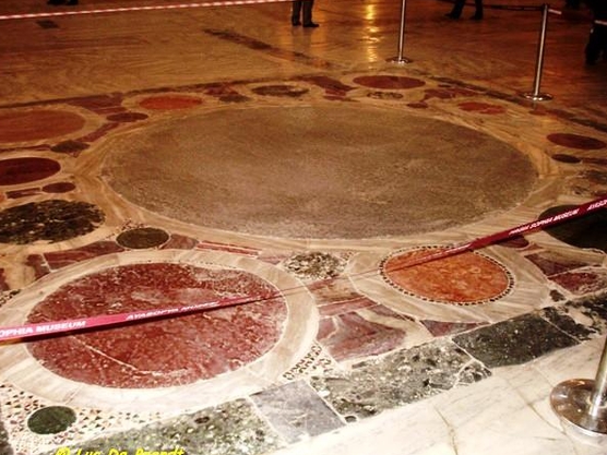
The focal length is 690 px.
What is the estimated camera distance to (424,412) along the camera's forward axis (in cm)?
263

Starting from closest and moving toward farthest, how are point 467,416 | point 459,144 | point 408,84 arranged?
point 467,416 → point 459,144 → point 408,84

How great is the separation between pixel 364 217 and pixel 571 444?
82.6 inches

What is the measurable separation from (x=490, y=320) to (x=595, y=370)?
20.0 inches

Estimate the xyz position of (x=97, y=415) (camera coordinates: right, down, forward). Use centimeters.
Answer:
(-77, 70, 255)

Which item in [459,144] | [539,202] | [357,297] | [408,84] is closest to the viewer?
[357,297]

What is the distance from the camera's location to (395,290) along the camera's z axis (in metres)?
3.48

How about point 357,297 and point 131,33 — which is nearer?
point 357,297

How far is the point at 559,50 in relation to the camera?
9587 mm

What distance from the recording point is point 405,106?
679cm

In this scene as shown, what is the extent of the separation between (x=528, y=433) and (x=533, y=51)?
315 inches

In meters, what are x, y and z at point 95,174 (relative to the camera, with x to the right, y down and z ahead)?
(-1.49, -0.38, 4.89)

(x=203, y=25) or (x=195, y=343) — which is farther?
(x=203, y=25)

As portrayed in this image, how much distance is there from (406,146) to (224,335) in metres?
3.09

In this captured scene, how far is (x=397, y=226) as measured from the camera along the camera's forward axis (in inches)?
166

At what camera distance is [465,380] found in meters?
2.82

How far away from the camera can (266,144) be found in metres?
5.62

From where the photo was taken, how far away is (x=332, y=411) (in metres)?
2.61

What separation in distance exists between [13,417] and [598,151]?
190 inches

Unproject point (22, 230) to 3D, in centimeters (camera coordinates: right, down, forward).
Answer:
(-165, 2, 402)

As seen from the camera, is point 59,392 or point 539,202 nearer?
point 59,392

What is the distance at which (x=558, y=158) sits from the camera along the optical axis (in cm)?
544

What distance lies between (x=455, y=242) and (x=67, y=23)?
8784 mm
